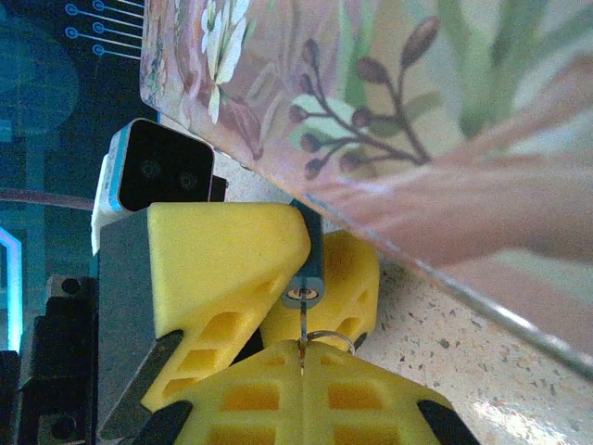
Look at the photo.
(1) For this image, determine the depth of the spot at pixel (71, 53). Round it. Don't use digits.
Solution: twenty-four inches
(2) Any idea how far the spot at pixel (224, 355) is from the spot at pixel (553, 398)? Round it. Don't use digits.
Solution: four inches
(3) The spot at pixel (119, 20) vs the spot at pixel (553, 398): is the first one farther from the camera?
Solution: yes
